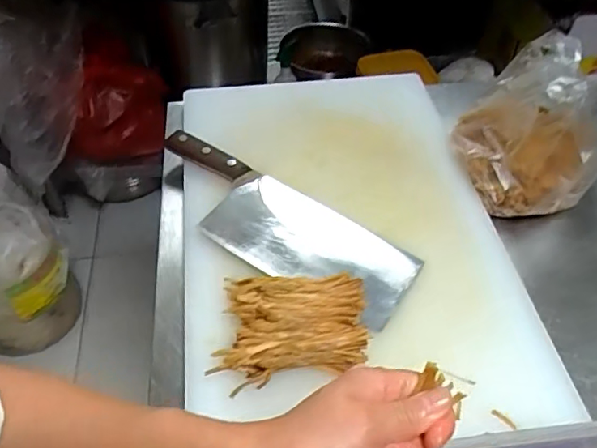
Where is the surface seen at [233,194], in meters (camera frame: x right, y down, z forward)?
(-0.076, -0.034, 0.640)

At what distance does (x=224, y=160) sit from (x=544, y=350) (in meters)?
0.40

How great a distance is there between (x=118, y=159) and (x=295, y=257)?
1.14 m

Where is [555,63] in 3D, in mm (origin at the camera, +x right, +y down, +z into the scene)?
(271, -170, 581)

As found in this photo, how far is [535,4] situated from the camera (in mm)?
1625

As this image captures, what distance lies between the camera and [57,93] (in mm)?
1268

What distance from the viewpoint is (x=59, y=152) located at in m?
1.33

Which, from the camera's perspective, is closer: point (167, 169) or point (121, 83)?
point (167, 169)

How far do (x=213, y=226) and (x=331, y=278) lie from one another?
0.479 ft

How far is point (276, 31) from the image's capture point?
267.2 cm

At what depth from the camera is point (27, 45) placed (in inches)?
47.87

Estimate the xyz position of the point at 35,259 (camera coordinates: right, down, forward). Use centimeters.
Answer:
(-60.2, 8.1, 123.3)

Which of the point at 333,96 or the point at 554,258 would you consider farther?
the point at 333,96

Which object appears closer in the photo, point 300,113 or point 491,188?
point 491,188

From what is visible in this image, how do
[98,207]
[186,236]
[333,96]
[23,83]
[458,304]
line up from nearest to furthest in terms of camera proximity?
[458,304] → [186,236] → [333,96] → [23,83] → [98,207]

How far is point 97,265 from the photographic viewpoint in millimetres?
1615

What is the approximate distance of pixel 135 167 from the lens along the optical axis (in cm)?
163.4

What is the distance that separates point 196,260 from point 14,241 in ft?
2.65

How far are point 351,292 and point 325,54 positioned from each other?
160.0 cm

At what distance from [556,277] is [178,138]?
1.550 feet

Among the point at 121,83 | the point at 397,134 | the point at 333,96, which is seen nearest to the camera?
the point at 397,134

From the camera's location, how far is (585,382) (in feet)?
1.70

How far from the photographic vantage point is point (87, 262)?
5.246 ft
